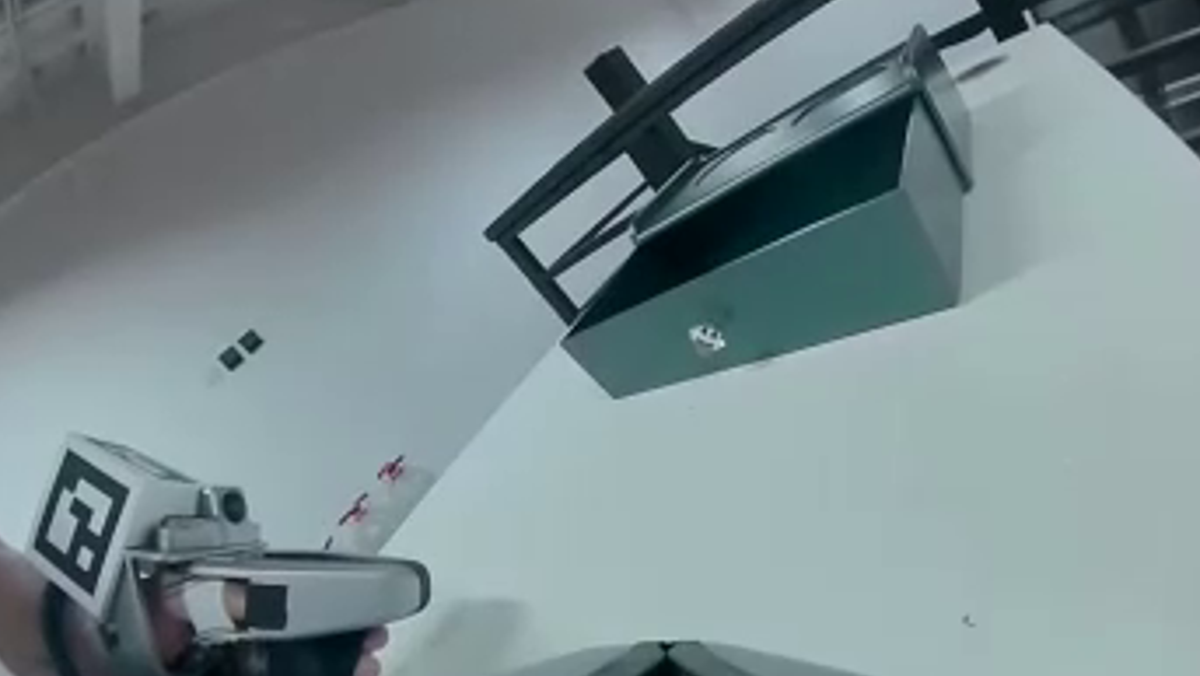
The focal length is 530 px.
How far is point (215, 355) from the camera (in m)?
2.042
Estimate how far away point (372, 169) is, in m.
2.597
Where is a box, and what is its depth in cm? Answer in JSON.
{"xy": [788, 253], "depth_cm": 22.1}
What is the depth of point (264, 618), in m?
0.169
